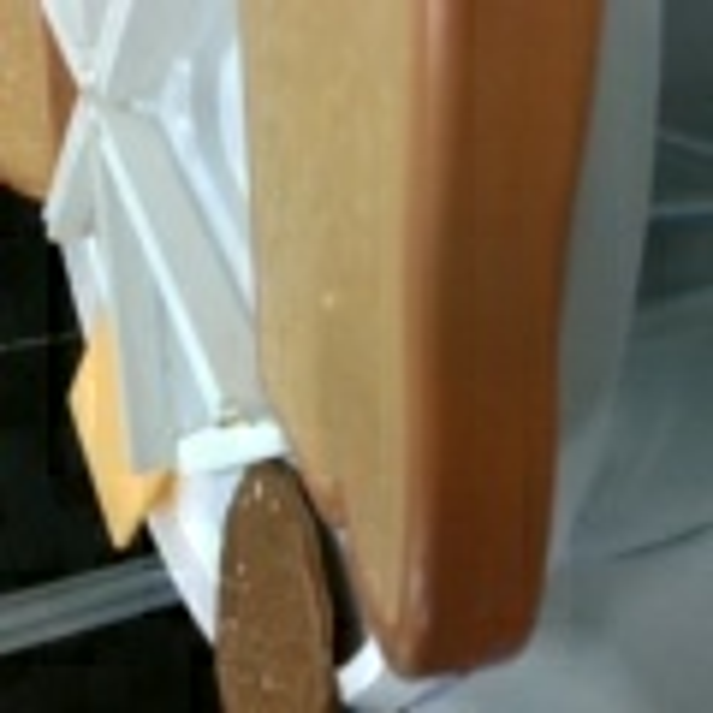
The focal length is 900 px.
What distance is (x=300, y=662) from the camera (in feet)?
0.547

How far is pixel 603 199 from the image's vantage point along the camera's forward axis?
0.300 feet

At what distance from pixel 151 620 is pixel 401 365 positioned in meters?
0.740

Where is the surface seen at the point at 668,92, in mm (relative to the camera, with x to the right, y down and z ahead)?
(45, -46, 144)

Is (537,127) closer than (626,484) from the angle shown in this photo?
Yes

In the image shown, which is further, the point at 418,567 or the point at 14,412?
the point at 14,412

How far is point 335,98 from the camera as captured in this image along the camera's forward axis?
86 mm

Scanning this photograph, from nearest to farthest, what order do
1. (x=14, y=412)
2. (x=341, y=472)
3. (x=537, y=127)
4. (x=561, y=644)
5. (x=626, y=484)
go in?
(x=537, y=127) < (x=341, y=472) < (x=626, y=484) < (x=561, y=644) < (x=14, y=412)

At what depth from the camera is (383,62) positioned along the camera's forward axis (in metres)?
0.071

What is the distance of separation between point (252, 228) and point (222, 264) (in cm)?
3.0

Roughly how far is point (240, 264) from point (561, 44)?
0.369 ft

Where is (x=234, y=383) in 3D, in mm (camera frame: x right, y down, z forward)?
(-26, 0, 152)

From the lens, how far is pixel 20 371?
26.15 inches

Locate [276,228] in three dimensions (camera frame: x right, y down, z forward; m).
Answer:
(-0.015, -0.021, 0.123)

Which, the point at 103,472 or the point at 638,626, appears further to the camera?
the point at 103,472

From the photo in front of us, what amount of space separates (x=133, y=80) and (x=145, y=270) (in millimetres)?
44

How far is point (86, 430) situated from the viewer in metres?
0.303

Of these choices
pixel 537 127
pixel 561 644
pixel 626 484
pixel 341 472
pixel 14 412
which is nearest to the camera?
pixel 537 127

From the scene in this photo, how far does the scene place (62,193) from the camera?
9.57 inches

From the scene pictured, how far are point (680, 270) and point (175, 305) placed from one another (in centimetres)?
9.1

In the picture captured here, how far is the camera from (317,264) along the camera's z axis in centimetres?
10.1

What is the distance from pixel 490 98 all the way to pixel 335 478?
0.176 feet

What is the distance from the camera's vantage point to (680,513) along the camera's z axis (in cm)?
20.6
